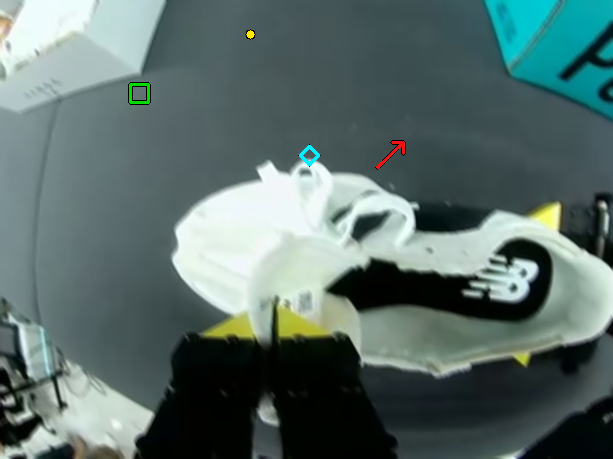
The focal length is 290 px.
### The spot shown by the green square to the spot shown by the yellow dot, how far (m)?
approx. 0.138 metres

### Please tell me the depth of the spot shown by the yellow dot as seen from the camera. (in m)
approx. 0.225 metres

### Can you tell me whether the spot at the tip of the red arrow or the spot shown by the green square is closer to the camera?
the spot at the tip of the red arrow

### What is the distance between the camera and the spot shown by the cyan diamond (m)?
approx. 0.219 metres

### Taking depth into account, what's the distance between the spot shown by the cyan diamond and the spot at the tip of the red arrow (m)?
approx. 0.077 metres

